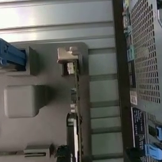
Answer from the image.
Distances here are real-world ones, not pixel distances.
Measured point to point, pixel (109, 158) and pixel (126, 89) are 109 mm apart.
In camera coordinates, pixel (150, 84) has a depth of 242 mm.
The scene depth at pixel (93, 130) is 359 mm.
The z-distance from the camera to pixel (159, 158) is 216 mm.
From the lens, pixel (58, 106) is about 353 mm away.
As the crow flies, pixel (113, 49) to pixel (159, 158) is 186 mm.
